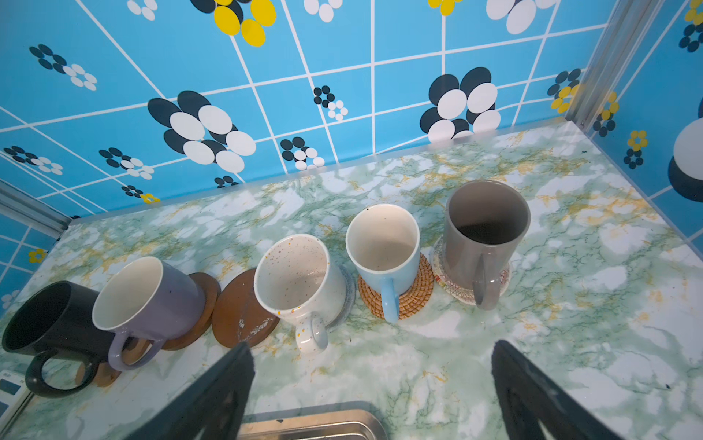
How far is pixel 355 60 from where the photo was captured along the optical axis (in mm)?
406

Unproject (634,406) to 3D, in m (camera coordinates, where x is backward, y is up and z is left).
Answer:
(-0.239, -0.177, -0.256)

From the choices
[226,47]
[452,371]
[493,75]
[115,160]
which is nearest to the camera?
[452,371]

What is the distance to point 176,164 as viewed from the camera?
524 millimetres

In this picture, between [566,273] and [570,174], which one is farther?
[570,174]

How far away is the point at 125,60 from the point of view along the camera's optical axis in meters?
0.379

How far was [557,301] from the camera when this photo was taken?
30.2cm

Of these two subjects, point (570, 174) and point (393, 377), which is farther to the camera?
point (570, 174)

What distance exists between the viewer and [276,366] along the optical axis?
0.319 meters

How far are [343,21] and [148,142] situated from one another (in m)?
0.435

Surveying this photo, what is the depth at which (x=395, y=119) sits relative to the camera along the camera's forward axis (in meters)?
0.487

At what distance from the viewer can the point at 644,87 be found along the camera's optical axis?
38.3cm

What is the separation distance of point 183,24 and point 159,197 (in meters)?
0.395

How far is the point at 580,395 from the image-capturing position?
9.88 inches

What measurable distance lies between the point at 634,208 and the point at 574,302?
176 millimetres

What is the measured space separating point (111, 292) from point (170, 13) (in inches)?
14.26

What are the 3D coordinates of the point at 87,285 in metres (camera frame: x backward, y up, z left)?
(-0.456, -0.125, 0.527)

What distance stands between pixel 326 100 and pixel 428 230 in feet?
0.934

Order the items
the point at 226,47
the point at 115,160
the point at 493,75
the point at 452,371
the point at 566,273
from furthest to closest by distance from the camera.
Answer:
the point at 115,160
the point at 493,75
the point at 226,47
the point at 566,273
the point at 452,371

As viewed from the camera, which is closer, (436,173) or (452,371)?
(452,371)

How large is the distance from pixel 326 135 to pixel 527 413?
493mm

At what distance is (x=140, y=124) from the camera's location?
1.491 feet

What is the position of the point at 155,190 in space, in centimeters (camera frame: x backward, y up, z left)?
(-56.8, 5.0, 50.1)
